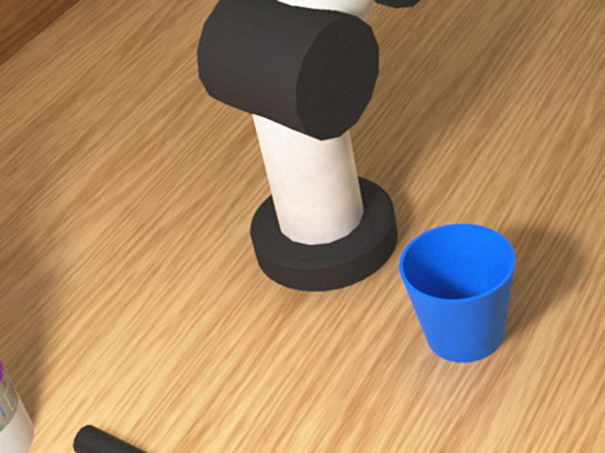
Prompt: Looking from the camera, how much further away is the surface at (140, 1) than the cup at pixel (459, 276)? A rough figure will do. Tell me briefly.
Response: Estimated 538 mm.

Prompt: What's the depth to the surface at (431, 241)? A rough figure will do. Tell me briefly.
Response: Somewhere near 914 mm.

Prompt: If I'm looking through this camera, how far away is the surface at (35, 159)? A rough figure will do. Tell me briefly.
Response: Depth: 1236 mm.

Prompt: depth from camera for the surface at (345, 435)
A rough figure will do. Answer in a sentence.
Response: The depth is 873 mm.

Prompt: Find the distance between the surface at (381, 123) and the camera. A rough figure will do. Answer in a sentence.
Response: That's 1176 mm.

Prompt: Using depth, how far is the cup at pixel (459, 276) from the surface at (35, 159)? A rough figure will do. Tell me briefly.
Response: About 529 mm.

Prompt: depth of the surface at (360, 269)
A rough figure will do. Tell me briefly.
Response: Roughly 987 mm from the viewpoint.

